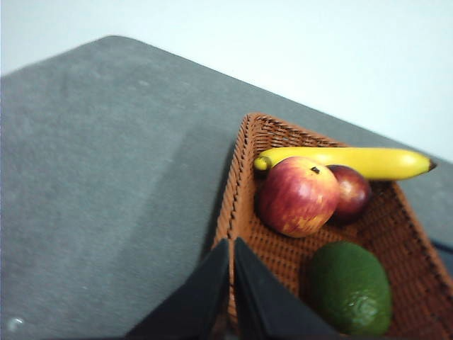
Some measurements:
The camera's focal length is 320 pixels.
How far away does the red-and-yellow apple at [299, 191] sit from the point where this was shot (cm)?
The camera is 27.5 cm from the red-and-yellow apple at [299, 191].
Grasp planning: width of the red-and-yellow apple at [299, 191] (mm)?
66 mm
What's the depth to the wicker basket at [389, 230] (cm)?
Roughly 33.3 cm.
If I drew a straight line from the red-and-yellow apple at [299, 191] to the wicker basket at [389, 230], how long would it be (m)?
Looks like 0.127 m.
